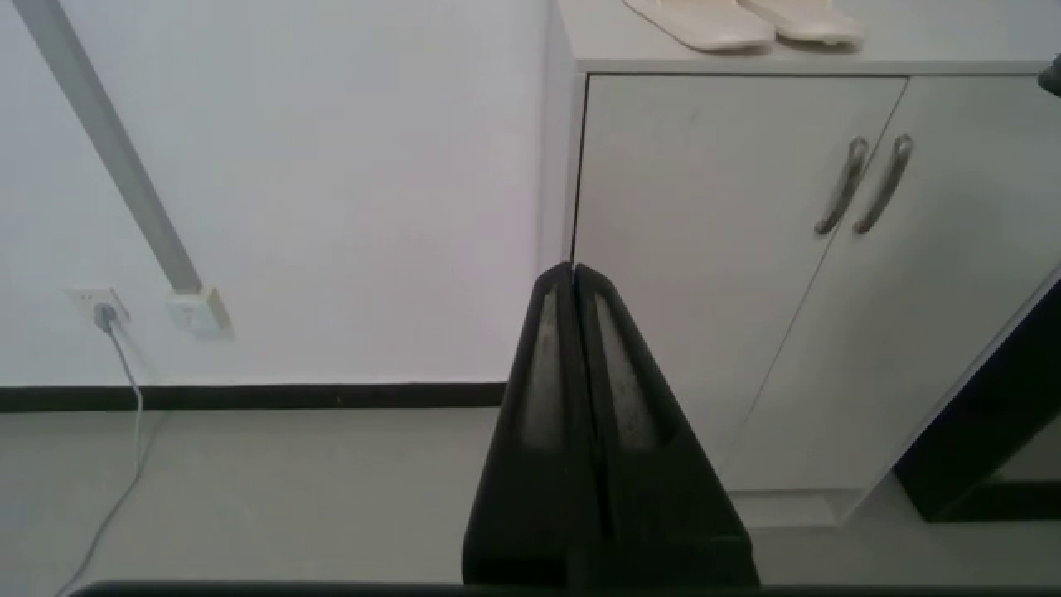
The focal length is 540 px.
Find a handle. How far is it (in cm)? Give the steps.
Position in the image: (859, 148)
Opposite edges: (825, 232), (864, 141)
Span in pixels = √((864 − 825)² + (232 − 141)²) = 99 px
Actual span ≈ 7.3 cm
Distance from the camera = focal length × actual span / span in pixels = 540 × 7.3 / 99 = 39.8 cm
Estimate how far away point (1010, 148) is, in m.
0.404
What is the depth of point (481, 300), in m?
0.758
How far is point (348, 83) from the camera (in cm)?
56.6
